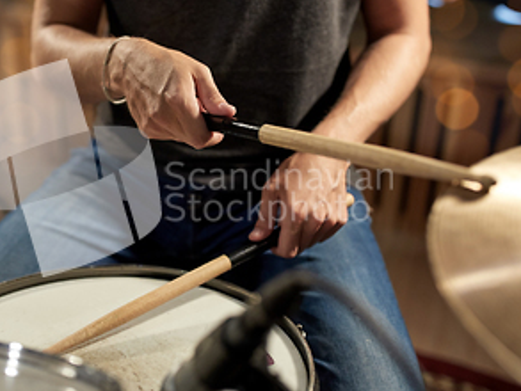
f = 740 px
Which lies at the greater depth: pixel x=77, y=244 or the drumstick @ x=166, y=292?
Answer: pixel x=77, y=244
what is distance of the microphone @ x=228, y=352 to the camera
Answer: approximately 46.4 cm
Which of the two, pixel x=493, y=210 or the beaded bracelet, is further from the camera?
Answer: the beaded bracelet
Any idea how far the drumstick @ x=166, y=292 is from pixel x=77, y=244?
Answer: approximately 22.9 cm
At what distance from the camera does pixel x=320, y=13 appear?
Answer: approximately 87.2 cm
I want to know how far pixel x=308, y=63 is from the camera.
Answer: approximately 89.2 cm
